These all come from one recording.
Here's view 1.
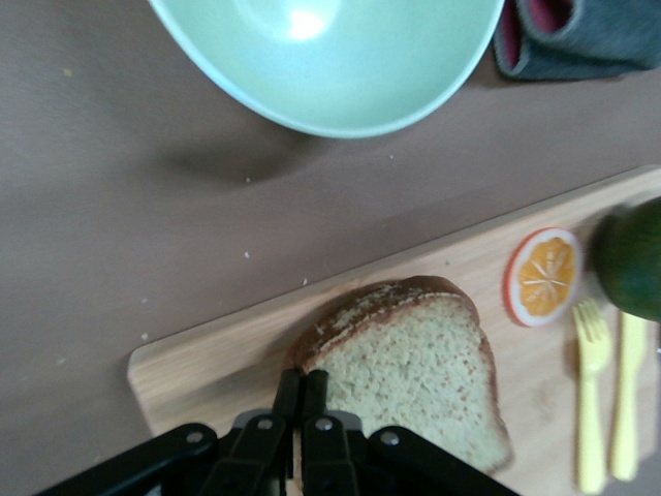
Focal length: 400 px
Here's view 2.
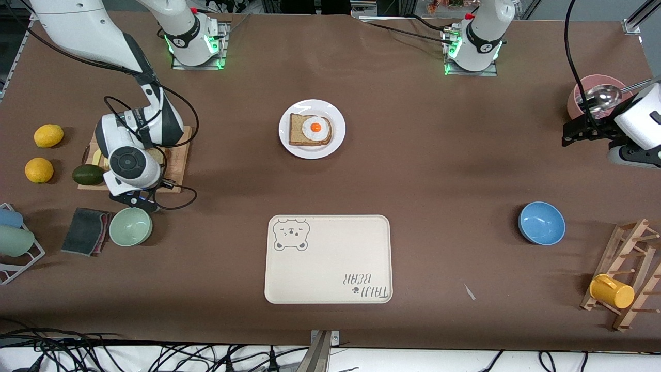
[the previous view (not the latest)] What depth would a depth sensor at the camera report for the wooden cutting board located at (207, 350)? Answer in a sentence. The wooden cutting board located at (207, 350) is at a depth of 0.168 metres.
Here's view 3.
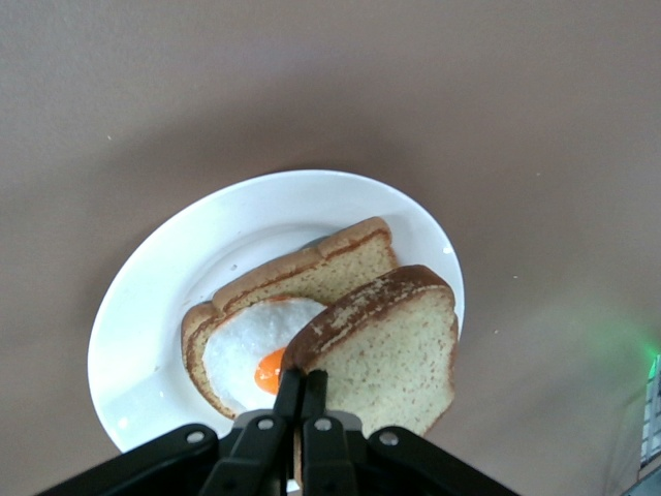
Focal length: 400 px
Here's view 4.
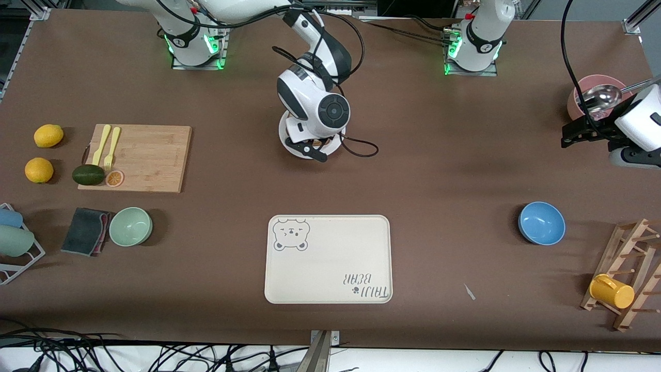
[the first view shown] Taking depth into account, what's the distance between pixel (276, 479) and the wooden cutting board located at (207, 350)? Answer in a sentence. Between pixel (276, 479) and the wooden cutting board located at (207, 350), the distance is 0.072 metres.
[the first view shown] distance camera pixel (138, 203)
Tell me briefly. Pixel (138, 203) appears at a camera distance of 0.157 metres.
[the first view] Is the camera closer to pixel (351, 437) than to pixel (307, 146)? yes
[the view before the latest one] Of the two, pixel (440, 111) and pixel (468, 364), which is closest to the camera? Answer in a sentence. From the camera's viewpoint, the closer of pixel (440, 111) and pixel (468, 364) is pixel (440, 111).
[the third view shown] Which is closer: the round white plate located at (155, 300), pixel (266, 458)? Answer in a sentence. In the comparison between the round white plate located at (155, 300) and pixel (266, 458), the closer to the camera is pixel (266, 458).
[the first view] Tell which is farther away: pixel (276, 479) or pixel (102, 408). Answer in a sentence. Of pixel (276, 479) and pixel (102, 408), the camera is farther from pixel (102, 408).
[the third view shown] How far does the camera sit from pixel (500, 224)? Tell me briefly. The camera sees pixel (500, 224) at a depth of 0.303 metres.
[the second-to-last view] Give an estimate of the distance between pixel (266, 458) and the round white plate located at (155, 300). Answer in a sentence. The round white plate located at (155, 300) lies at a distance from pixel (266, 458) of about 0.134 metres.
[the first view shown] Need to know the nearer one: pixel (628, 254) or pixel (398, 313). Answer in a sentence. Between pixel (628, 254) and pixel (398, 313), the one that comes first in depth is pixel (398, 313).
